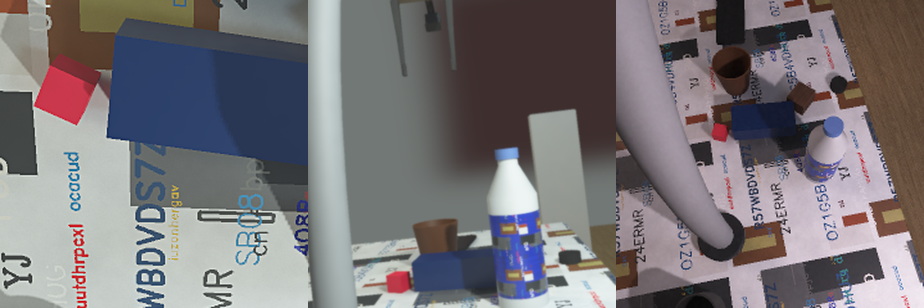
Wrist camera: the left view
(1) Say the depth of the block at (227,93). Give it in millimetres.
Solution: 406 mm
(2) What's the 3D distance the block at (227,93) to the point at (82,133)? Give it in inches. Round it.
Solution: 4 in
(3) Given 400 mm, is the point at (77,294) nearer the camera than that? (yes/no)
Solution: no
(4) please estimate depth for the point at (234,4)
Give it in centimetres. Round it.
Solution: 43 cm
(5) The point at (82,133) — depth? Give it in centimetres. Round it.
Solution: 47 cm
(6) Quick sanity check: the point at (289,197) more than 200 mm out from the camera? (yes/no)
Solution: yes
